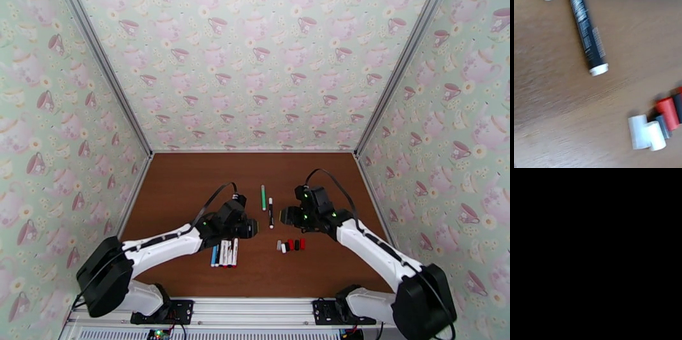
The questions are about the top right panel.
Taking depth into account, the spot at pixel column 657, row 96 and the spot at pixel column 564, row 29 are 5 inches apart.
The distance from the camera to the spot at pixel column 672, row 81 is 12 inches.
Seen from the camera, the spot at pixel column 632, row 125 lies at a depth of 10 inches.
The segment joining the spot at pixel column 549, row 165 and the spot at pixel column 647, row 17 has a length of 8 inches.
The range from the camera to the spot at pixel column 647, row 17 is 12 inches.
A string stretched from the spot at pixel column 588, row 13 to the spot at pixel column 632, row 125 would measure 5 inches.
